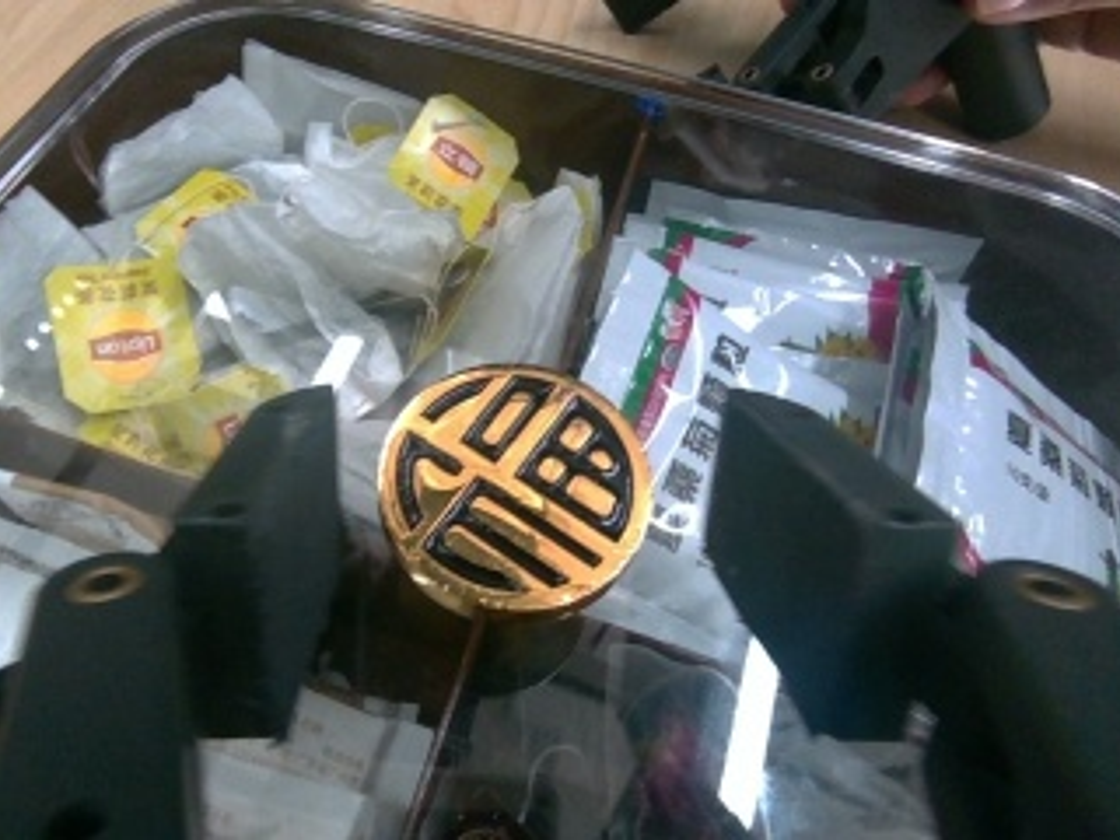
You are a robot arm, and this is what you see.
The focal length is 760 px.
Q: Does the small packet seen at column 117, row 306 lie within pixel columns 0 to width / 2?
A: yes
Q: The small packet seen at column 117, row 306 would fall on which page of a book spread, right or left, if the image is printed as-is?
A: left
